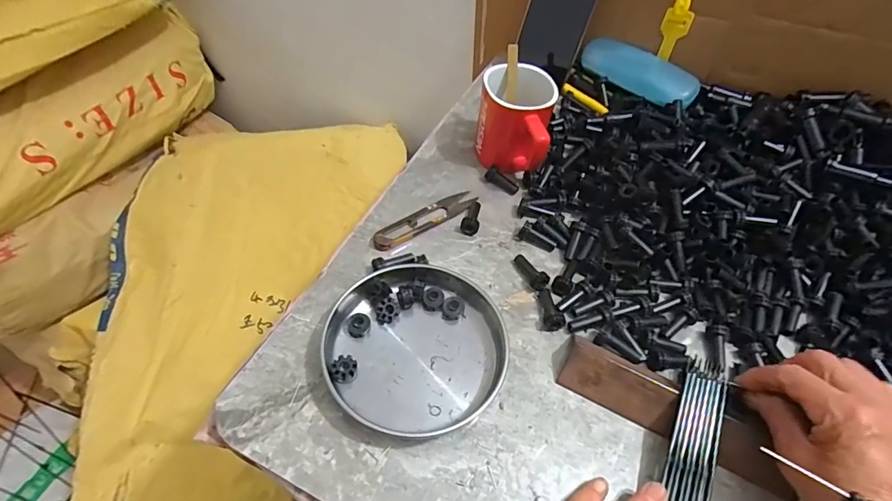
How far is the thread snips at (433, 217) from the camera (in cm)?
45.3
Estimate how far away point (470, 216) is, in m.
0.452
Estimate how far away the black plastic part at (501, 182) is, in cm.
49.1
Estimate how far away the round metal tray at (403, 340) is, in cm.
37.5
